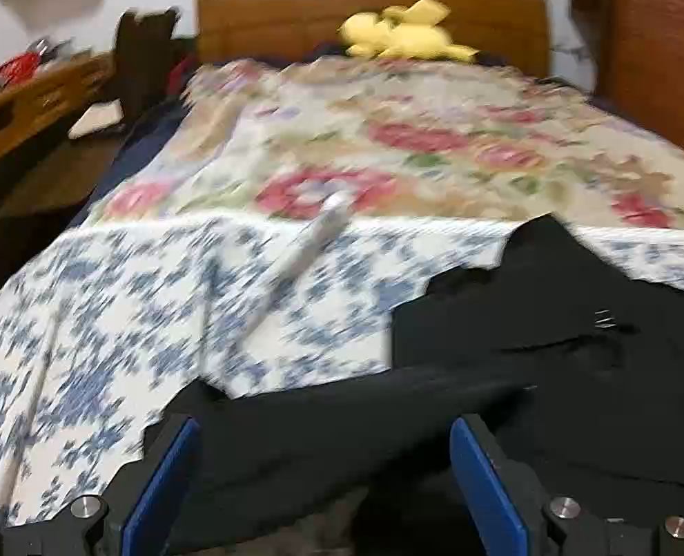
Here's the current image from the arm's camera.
What is the depth value of the spot at [161, 76]? Report lengths in cm. No need to be exact. 108
Roughly how far is the spot at [82, 95] from the spot at [150, 514] in the actual scene? Report lengths in cm. No need to be exact. 162
Measure how far the spot at [73, 318] and the spot at [477, 16] are from each other. Report lengths in cm. No need to be exact. 166
The spot at [172, 24] and the spot at [477, 16]: which one is nearer to the camera? spot at [172, 24]
Find the real distance, not the image one, between the spot at [161, 76] and the spot at [233, 80]. Report lengths in cm. No need to be exact. 22
Which of the spot at [150, 514] and the spot at [233, 80] is at the front, depth-wise? spot at [150, 514]
